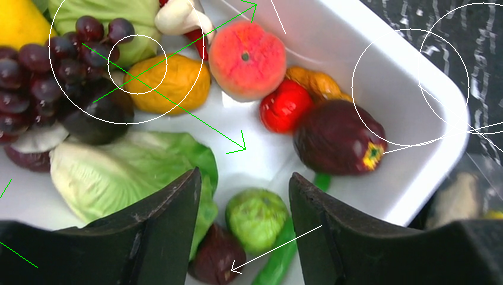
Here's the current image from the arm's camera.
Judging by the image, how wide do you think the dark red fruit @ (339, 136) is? around 7.9cm
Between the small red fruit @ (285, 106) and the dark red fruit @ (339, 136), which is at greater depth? the small red fruit
